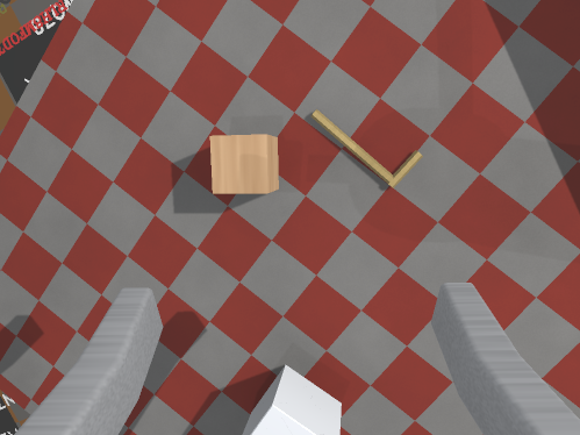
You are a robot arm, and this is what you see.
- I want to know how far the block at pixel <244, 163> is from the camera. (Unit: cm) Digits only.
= 19.3
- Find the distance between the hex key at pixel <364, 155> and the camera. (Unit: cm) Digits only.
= 20.7
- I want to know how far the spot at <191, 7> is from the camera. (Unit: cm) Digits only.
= 21.5
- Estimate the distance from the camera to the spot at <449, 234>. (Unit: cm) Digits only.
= 21.0
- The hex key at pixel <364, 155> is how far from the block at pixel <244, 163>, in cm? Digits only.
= 6.3
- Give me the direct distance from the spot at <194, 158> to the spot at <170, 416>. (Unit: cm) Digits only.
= 16.6
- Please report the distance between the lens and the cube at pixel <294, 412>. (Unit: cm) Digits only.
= 20.1
